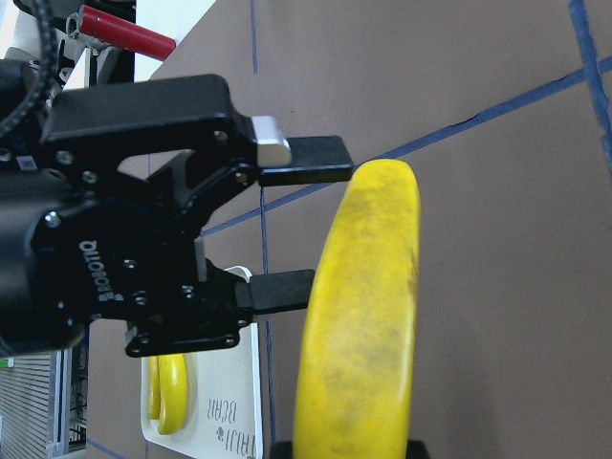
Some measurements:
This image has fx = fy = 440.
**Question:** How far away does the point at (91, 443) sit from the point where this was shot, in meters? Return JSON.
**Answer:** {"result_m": 1.060}

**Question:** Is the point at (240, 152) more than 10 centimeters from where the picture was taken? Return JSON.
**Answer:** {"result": true}

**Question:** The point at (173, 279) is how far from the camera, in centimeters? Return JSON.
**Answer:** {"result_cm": 20.4}

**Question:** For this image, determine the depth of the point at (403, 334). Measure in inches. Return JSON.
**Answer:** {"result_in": 5.1}

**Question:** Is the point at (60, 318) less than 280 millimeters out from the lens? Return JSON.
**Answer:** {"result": true}

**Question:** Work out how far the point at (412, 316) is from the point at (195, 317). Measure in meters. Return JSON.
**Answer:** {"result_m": 0.130}

